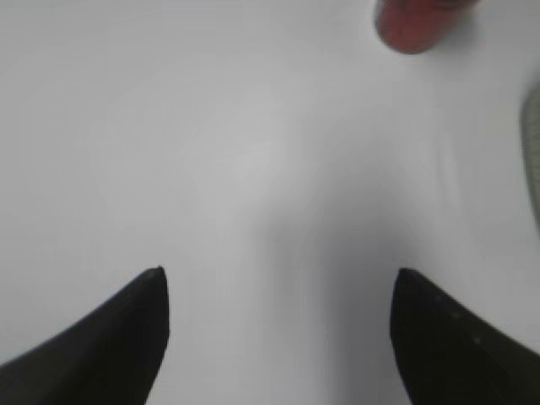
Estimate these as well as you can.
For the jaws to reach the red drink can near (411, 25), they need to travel 0.085 m right, 0.078 m up and 0.185 m forward.
